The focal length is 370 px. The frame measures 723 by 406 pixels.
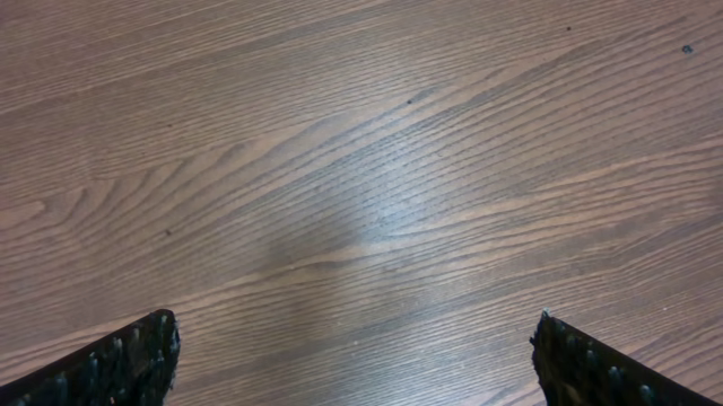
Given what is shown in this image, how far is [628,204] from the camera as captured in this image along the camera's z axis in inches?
13.54

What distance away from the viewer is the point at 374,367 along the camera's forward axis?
32.7 cm

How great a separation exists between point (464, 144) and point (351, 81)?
12.2 centimetres

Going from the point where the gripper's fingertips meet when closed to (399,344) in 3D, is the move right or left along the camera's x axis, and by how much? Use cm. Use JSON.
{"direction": "right", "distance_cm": 3.4}

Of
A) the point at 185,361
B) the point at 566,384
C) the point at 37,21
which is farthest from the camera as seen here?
the point at 37,21

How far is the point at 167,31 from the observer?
34.6cm

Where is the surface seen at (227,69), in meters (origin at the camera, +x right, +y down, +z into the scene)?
(-0.127, -0.127, 0.344)

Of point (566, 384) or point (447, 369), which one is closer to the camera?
point (566, 384)

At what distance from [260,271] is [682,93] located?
0.44 m

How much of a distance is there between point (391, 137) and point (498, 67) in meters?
0.12

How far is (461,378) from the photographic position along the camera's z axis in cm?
32.8

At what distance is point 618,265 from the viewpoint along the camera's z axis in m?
0.34

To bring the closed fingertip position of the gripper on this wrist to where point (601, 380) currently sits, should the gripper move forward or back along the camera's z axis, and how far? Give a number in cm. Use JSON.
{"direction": "back", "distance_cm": 2.4}

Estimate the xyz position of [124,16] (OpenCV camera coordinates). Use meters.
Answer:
(-0.227, -0.179, 0.346)

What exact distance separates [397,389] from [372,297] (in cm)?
8.5

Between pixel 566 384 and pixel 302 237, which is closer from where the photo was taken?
pixel 566 384

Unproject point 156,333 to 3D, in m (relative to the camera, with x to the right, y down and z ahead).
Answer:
(-0.048, 0.030, 0.085)

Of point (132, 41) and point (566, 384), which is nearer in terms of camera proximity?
point (566, 384)

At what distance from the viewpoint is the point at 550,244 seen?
0.34 meters

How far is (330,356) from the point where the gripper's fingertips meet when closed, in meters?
0.26

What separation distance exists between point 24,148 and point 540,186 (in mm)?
479

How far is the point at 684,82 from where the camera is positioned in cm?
35.4

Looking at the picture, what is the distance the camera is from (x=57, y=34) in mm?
343

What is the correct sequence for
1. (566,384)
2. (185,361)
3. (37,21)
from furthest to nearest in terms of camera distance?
(37,21) > (185,361) > (566,384)

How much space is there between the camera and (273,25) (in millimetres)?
349

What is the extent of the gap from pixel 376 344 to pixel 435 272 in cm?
8.4

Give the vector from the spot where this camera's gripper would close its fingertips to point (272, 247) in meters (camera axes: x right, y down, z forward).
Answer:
(-0.080, 0.006, 0.237)
